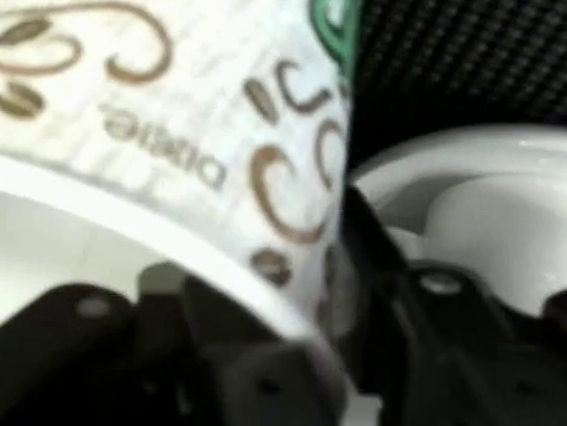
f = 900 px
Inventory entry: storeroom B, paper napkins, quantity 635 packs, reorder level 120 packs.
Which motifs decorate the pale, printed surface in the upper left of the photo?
Brown swirls and coffee beans
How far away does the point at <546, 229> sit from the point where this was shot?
Estimated at 258 mm.
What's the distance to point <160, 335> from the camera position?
Estimated at 124 mm.
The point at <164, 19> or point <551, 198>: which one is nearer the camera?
The point at <164, 19> is in front.
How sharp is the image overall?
The image is rather soft and blurry, particularly in the dark parts in the foreground.
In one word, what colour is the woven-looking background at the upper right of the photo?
Black
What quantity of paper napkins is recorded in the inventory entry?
The recorded quantity of paper napkins is 635 packs.
